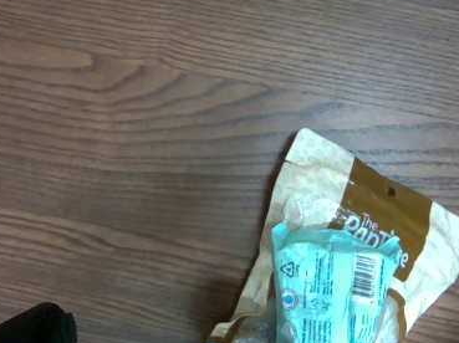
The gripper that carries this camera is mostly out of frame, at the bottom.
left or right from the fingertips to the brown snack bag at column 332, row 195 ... Right
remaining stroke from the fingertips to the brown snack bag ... 16.1 cm
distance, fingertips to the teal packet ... 15.5 cm
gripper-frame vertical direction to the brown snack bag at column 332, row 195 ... Down
